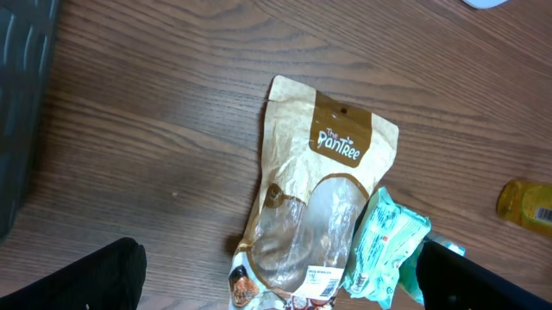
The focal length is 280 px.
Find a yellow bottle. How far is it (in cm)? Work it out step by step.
Location: (523, 207)
Opposite edges: (523, 227), (530, 182)
Span in the image = sqrt((530 - 523)^2 + (227 - 182)^2) = 46 px
True span: about 6.1 cm
Depth = focal length * true span / span in the image = 280 * 6.1 / 46 = 37.1 cm
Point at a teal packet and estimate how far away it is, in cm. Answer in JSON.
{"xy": [393, 229], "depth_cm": 29.6}
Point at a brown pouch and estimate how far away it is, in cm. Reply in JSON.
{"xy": [329, 141], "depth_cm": 26.2}
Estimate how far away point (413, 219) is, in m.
0.298
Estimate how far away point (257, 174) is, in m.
0.277
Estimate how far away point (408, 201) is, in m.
0.338
